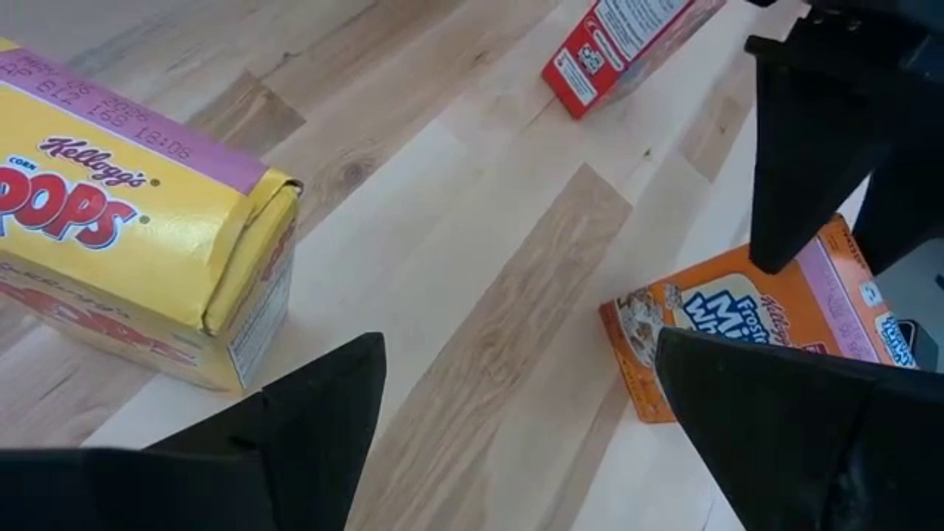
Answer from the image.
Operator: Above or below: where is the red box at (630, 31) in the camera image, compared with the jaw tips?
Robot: above
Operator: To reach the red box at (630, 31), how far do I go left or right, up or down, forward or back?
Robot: 0.07 m to the right / 0.09 m up / 0.20 m forward
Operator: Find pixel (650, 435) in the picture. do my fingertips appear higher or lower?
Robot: higher
